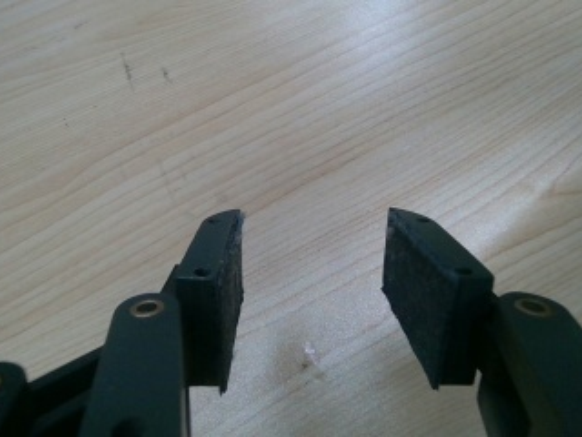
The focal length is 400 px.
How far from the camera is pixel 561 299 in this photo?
139 mm

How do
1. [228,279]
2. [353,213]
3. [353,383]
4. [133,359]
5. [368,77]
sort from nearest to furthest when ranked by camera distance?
[133,359] → [228,279] → [353,383] → [353,213] → [368,77]

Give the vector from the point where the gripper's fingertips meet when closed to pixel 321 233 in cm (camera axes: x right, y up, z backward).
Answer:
(0.8, 0.1, -5.0)

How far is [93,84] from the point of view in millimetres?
234

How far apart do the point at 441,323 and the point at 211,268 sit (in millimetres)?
46

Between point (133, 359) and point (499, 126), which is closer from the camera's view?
point (133, 359)

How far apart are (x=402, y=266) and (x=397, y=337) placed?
5.4 centimetres

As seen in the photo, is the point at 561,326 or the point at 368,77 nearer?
the point at 561,326

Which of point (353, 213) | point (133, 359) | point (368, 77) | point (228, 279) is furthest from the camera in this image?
point (368, 77)

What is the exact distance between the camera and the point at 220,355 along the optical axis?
78 millimetres

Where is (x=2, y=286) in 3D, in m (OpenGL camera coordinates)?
(-0.130, -0.031, -0.171)

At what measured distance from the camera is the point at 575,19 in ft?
0.674

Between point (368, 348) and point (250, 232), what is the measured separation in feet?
0.218

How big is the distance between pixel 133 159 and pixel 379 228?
0.417 ft

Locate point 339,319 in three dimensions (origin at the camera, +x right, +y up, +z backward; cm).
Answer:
(1.7, -3.7, -14.5)

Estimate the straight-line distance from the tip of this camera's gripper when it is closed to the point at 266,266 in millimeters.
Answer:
49

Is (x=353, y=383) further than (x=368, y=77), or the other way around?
(x=368, y=77)

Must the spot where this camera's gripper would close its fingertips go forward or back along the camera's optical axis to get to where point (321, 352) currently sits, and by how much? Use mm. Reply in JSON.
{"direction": "forward", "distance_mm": 26}

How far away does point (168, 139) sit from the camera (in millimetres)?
203

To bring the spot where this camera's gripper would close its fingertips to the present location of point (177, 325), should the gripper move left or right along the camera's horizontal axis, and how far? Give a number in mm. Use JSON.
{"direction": "left", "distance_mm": 23}

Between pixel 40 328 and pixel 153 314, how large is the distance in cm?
12.4

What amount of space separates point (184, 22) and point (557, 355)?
267 millimetres

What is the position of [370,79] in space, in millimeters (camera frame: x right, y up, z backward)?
(40, 72, -205)

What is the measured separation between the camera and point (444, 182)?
16.8 centimetres

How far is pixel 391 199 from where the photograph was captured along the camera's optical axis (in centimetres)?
16.8

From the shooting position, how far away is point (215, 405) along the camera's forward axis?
136 millimetres

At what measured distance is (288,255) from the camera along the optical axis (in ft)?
0.527
